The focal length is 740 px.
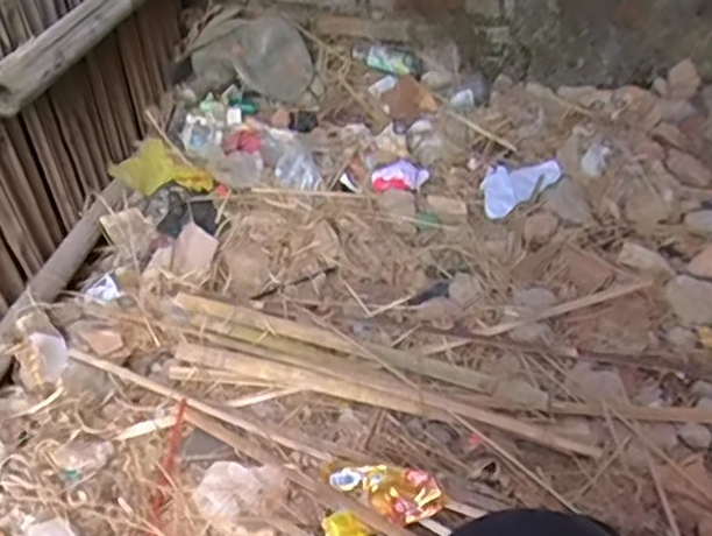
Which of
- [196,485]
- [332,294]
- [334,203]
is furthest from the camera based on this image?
[334,203]

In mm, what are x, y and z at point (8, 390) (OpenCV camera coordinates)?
(-474, 167, 1002)

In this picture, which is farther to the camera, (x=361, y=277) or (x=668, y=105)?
(x=668, y=105)

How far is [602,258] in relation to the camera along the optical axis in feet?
3.874

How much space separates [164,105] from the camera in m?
1.528

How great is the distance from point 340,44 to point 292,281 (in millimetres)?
714

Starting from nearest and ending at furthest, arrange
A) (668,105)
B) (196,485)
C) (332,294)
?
(196,485)
(332,294)
(668,105)

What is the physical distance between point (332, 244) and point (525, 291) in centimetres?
32.6

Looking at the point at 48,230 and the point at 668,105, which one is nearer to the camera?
the point at 48,230

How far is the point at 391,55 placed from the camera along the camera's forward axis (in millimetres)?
1632

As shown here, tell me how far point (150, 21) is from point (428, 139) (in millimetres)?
612

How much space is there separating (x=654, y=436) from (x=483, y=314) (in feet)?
0.958

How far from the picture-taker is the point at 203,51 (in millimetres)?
1576

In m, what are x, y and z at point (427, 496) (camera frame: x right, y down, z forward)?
(0.083, 0.266, 0.854)

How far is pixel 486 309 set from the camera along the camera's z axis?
3.655 feet

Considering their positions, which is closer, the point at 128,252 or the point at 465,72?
the point at 128,252

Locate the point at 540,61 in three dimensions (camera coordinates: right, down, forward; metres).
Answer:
(0.408, -0.456, 1.625)

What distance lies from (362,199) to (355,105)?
33.5 cm

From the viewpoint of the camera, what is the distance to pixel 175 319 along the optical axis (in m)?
1.104

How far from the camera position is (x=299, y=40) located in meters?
1.666

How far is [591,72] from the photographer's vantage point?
1.625 m

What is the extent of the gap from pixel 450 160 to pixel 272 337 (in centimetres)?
56.6

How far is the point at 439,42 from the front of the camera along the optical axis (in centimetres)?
160.6
